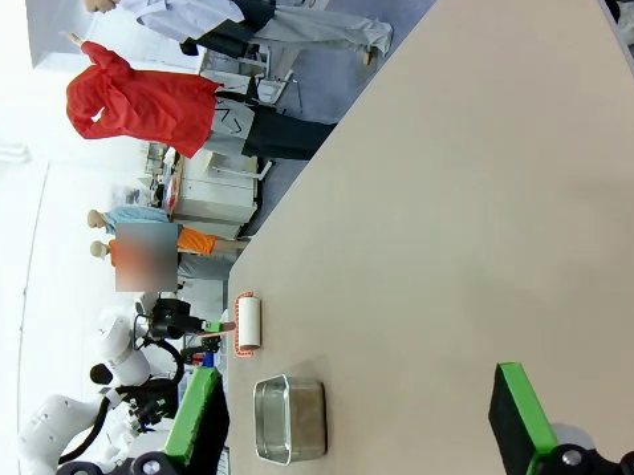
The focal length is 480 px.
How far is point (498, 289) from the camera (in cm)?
36.2
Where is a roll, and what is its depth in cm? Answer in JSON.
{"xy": [250, 304], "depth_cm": 95.7}
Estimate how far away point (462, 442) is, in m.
0.375
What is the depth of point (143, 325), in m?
1.018
